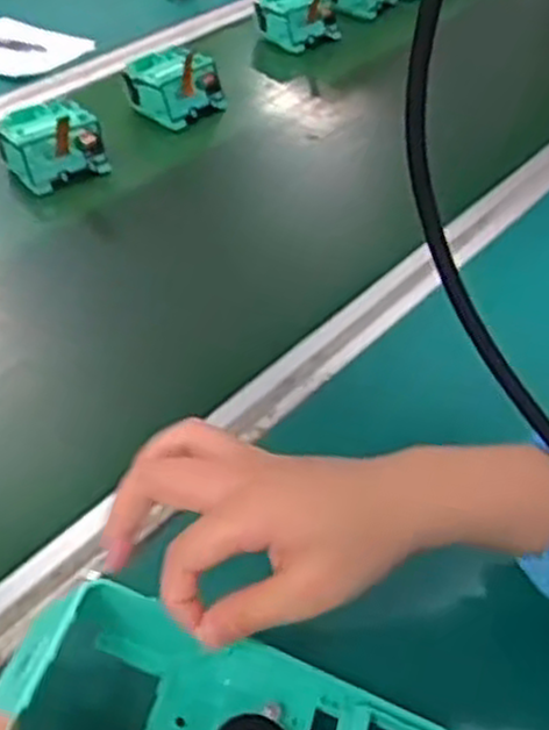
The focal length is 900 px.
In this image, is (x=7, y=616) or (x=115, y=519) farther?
(x=7, y=616)

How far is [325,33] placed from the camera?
96.6 centimetres

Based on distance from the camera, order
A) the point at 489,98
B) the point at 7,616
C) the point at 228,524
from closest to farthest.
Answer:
the point at 228,524 < the point at 7,616 < the point at 489,98

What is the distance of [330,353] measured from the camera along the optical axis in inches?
22.63

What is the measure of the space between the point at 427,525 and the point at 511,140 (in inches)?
40.12

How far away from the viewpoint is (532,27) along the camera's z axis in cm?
113.6

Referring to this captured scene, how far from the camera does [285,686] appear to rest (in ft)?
1.249

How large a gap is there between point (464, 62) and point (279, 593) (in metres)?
0.985

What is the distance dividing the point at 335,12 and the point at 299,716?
0.805 m

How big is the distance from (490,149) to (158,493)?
3.410 feet

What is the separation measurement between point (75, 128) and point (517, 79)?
0.685 m

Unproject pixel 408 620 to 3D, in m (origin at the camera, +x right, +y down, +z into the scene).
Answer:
(0.066, 0.126, 0.438)

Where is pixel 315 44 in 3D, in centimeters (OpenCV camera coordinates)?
(4.4, -34.1, 96.3)

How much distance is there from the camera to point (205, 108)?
2.769 ft

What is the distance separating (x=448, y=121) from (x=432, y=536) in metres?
0.980

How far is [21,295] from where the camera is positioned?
718mm

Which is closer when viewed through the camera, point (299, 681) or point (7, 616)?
point (299, 681)

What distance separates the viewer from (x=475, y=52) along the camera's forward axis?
116.0 cm

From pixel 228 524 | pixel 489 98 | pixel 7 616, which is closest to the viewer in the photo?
pixel 228 524

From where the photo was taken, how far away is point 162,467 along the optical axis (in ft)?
1.188

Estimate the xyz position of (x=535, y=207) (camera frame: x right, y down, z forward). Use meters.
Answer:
(0.211, -0.127, 0.725)

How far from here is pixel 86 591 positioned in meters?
0.377
